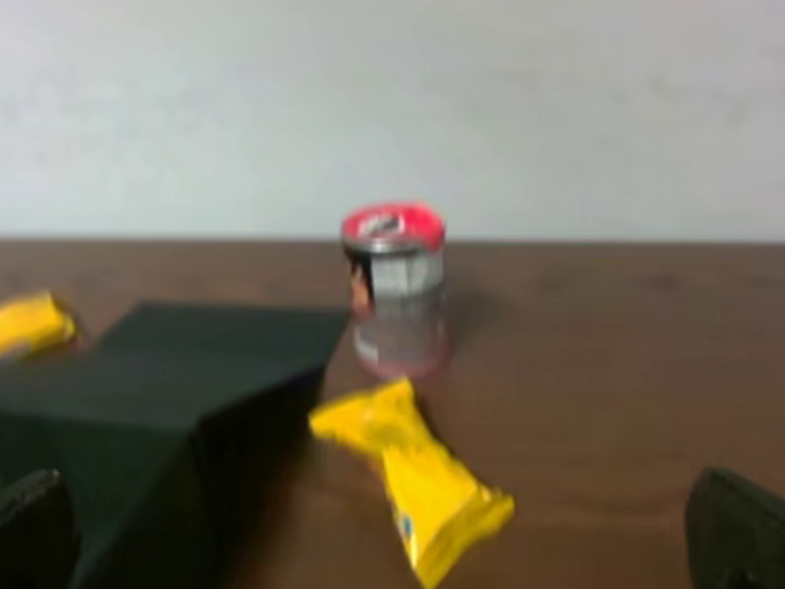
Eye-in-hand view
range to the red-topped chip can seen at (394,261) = 396 mm
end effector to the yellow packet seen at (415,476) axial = 171 mm
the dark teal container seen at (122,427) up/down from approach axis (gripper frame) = down: 109 mm
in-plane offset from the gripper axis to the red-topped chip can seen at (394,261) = right: 13 mm, down: 79 mm
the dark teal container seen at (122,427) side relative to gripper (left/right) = left
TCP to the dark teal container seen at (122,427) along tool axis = 166 mm
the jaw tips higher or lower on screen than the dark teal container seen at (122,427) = lower
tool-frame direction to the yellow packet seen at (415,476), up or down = down
